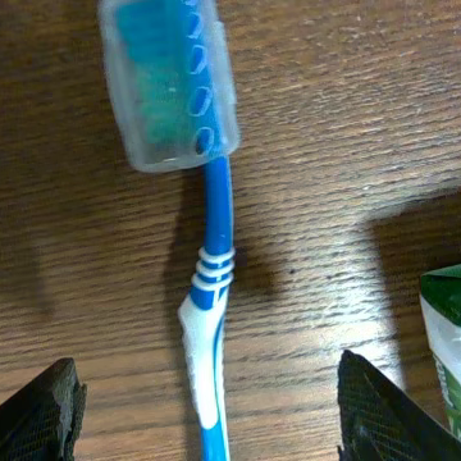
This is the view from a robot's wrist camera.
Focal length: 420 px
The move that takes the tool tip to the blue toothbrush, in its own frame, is 0.5 centimeters left, 7.2 centimeters up and 1.5 centimeters forward.
